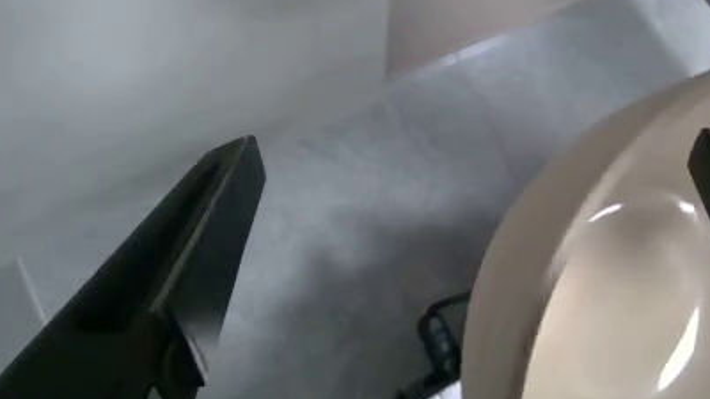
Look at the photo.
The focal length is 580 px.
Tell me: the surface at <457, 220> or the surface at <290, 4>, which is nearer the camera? The surface at <290, 4>.
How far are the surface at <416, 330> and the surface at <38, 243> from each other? Approximately 40.5cm.
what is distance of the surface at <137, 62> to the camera Approximately 31.3cm.
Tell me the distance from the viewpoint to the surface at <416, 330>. Approximately 68.6cm.
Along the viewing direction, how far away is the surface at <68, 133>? Approximately 37.0cm.
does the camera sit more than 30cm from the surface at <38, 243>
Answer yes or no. Yes.
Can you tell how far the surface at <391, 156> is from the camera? Approximately 68.3cm.
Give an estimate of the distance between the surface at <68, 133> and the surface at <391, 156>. Approximately 37.9cm.
